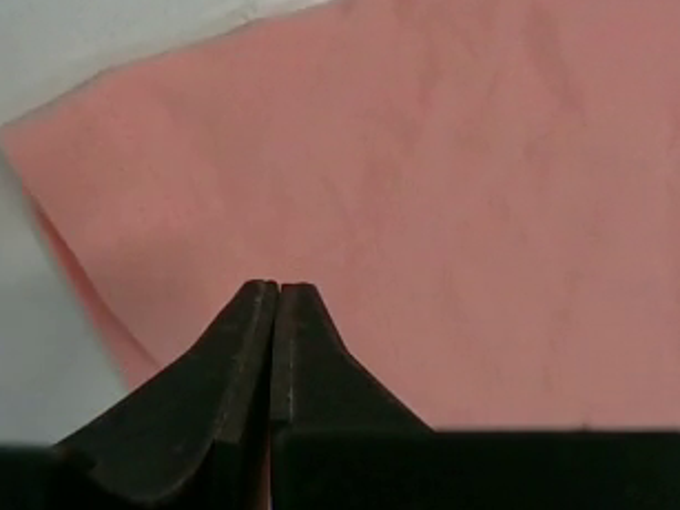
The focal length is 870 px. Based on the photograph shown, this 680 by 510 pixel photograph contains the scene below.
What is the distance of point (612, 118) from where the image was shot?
21.3 centimetres

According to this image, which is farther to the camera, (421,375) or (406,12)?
(421,375)

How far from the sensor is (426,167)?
0.672ft

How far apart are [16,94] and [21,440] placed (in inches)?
3.17

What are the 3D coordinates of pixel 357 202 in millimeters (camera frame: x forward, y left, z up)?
(204, -4, 13)

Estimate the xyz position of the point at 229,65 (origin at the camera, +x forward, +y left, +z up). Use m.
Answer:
(0.188, 0.025, 0.042)

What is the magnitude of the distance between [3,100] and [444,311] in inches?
4.52

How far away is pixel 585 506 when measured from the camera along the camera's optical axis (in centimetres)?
3.2

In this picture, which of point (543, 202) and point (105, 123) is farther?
point (543, 202)

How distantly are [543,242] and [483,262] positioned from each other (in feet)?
0.054

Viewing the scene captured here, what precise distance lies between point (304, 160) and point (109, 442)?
0.126 metres

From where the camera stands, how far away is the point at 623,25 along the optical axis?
8.14 inches

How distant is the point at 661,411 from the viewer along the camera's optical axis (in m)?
0.241

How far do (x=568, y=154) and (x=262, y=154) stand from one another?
0.076m

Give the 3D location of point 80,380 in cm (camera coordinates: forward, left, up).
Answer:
(20.0, 6.0, -2.9)

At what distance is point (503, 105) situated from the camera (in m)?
0.205

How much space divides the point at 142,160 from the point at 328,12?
0.053 metres

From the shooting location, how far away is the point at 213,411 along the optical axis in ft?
0.287

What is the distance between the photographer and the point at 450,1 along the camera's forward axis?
7.67 inches

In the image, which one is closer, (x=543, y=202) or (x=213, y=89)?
(x=213, y=89)

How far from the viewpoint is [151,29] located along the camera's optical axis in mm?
182
